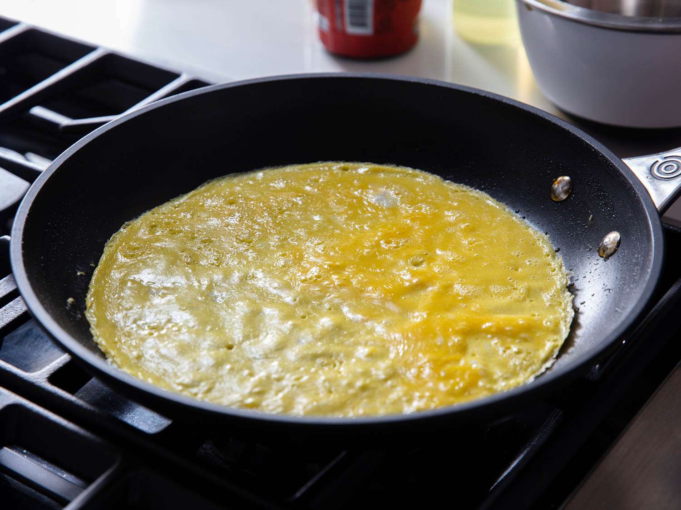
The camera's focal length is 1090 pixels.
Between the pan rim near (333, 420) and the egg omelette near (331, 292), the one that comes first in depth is the pan rim.
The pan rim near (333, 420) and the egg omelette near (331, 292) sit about 13 cm from each other.
